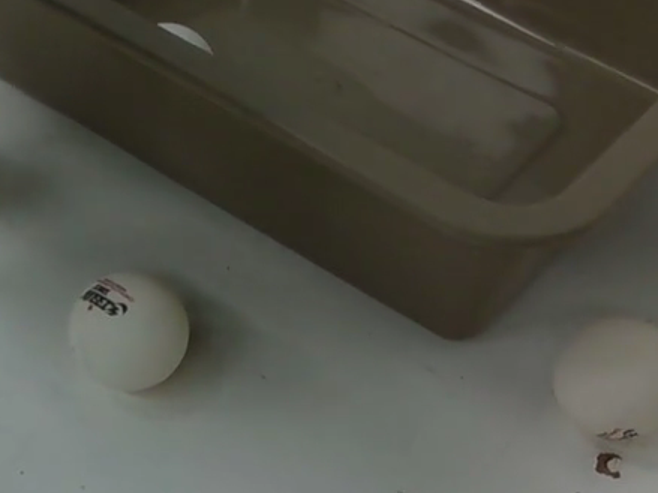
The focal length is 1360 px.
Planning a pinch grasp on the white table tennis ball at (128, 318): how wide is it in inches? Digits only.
1.5
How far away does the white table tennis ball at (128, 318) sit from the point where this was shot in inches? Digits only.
17.1
